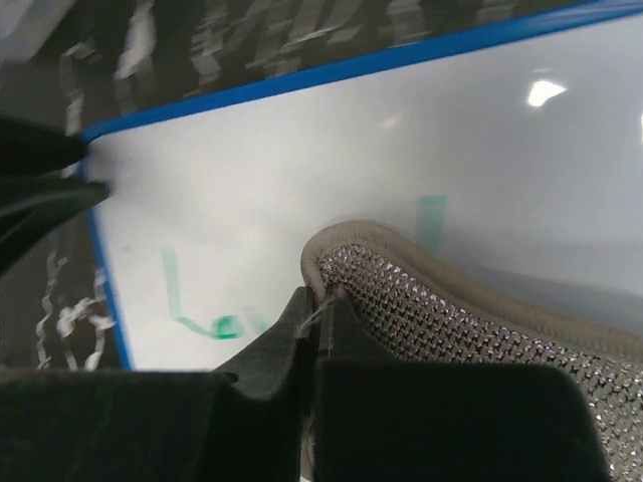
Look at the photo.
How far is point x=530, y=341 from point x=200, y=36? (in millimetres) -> 154 millimetres
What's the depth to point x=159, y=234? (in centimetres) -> 20.0 centimetres
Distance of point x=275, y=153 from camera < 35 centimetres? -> yes
